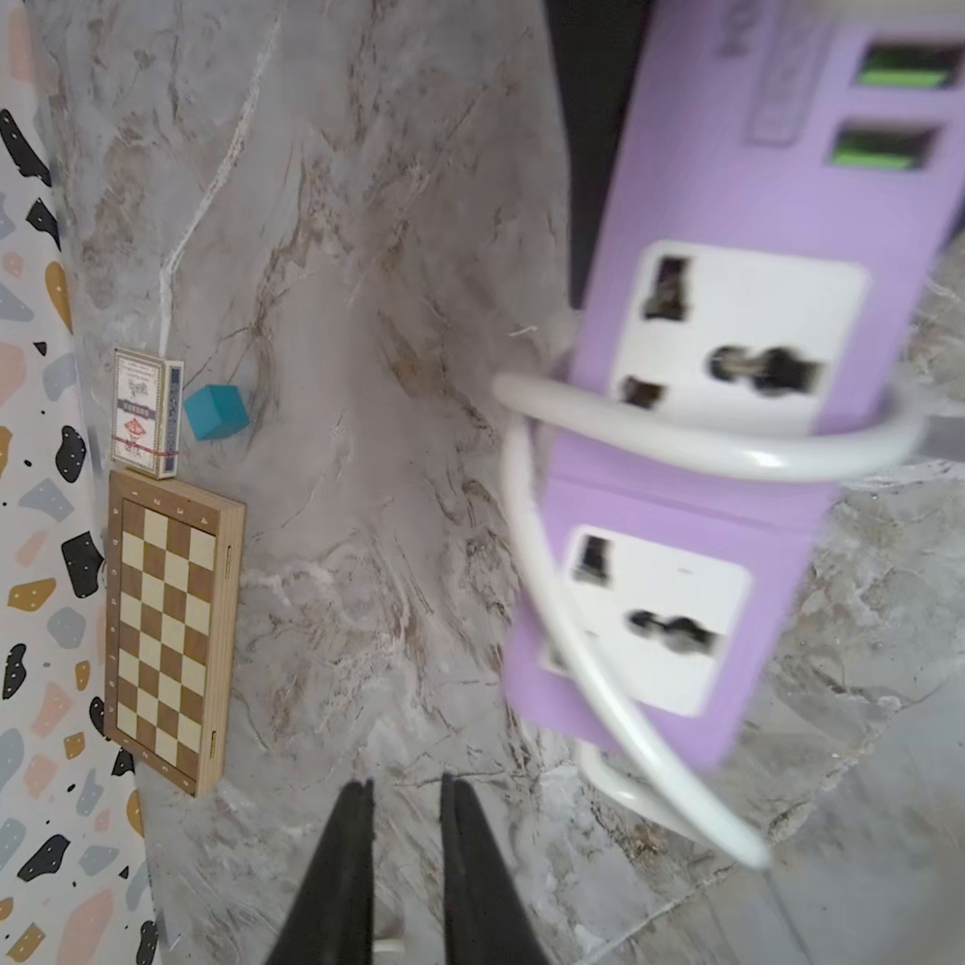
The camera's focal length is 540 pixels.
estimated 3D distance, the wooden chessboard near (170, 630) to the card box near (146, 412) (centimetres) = 16
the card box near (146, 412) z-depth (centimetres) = 43
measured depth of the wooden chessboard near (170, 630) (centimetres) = 43
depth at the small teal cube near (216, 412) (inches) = 15
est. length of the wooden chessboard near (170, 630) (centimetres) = 24
